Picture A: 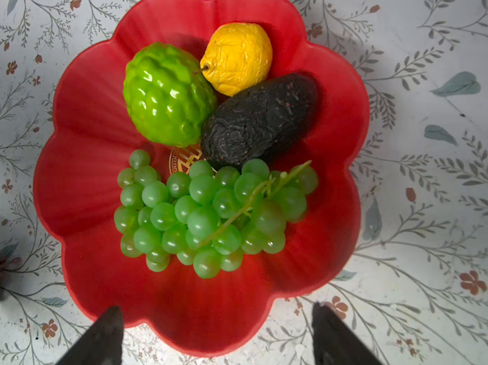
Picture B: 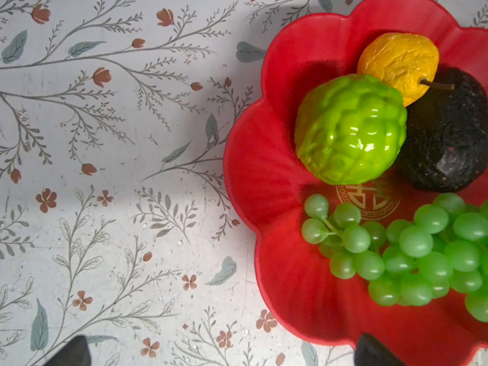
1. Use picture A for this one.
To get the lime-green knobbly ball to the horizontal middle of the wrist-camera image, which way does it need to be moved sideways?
right
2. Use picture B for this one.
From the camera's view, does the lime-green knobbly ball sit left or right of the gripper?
right
